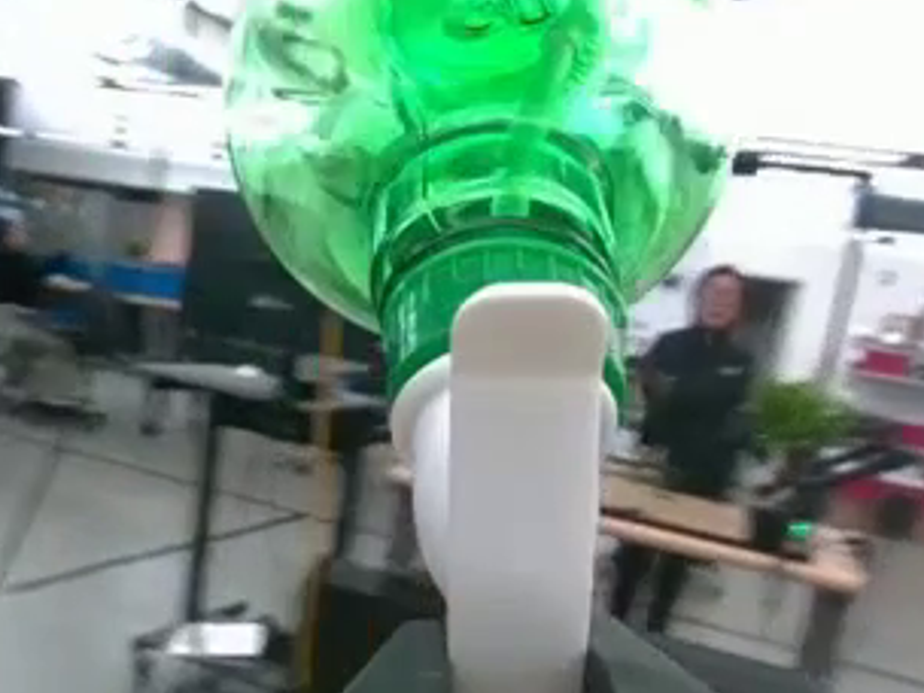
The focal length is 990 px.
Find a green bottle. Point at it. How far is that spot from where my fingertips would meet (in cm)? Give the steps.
Where the fingertips would meet: at (504, 659), depth: about 10.9 cm
Green bottle: at (481, 126), depth: about 13.4 cm
Forward = object depth - fingertip depth = 13.4 - 10.9 = 2.5 cm
Right of the fingertips: about -0.1 cm
Down from the fingertips: about -6.8 cm
Distance = sqrt(forward^2 + right^2 + down^2) = sqrt(2.5^2 + (-0.1)^2 + (-6.8)^2) = 7.2 cm
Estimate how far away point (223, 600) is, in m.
3.750
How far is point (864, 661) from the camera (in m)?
4.233
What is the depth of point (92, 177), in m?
5.630
